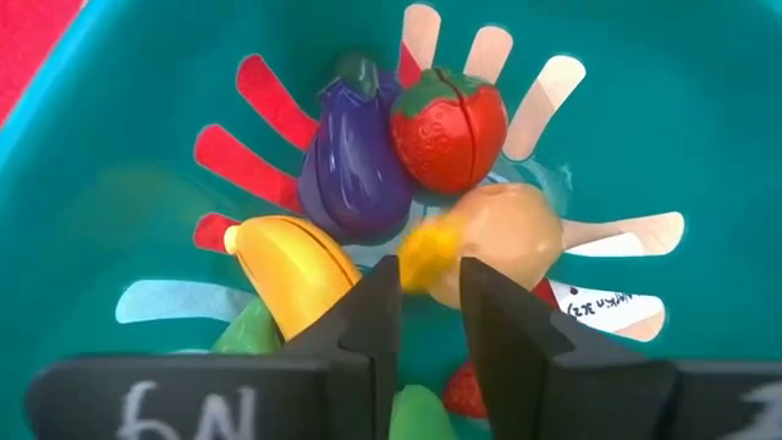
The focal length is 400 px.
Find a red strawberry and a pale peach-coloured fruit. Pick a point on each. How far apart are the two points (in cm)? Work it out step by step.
Red strawberry: at (450, 122), depth ≈ 14.0 cm
Pale peach-coloured fruit: at (506, 238), depth ≈ 13.6 cm
Gap in the image plane ≈ 4.5 cm
Depth gap = 14.0 - 13.6 = 0.4 cm
Distance = √(gap in the image plane² + depth gap²) = √(4.5² + 0.4²) = 4.5 cm
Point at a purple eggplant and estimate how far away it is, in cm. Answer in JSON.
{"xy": [356, 165], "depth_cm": 15.0}
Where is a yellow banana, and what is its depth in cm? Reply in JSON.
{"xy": [295, 271], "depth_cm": 13.7}
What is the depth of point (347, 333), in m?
0.07
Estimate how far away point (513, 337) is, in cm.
7.1
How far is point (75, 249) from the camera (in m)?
0.09
